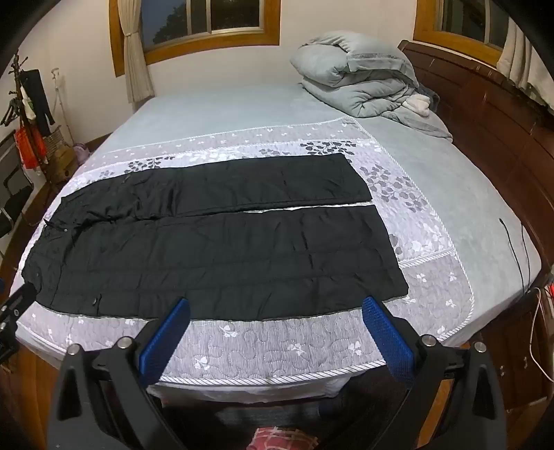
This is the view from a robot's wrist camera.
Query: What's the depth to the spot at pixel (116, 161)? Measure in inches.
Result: 24.2
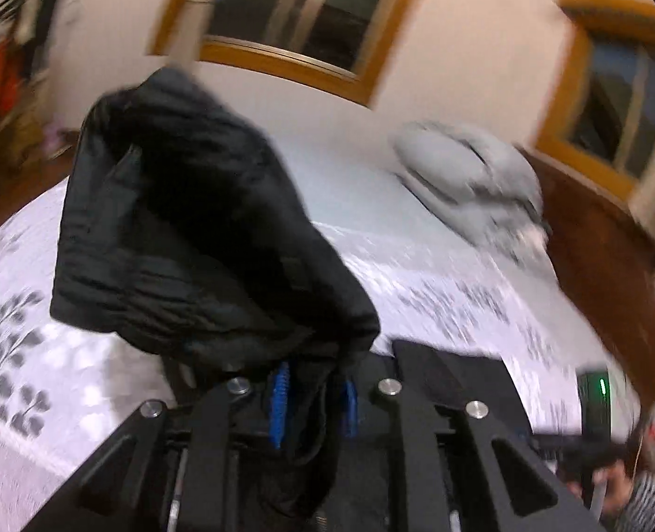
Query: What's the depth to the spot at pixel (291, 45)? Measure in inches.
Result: 63.5
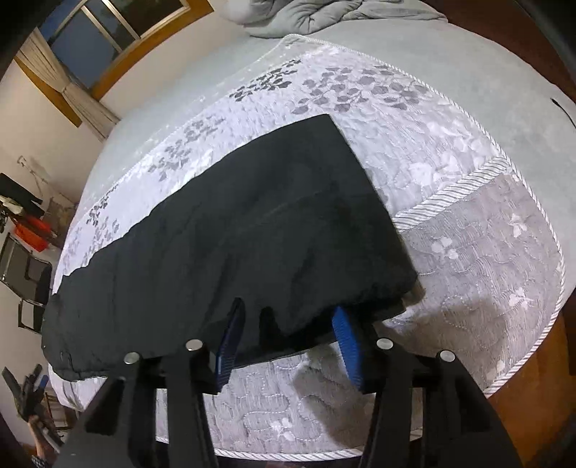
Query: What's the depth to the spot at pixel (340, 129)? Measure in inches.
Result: 8.7
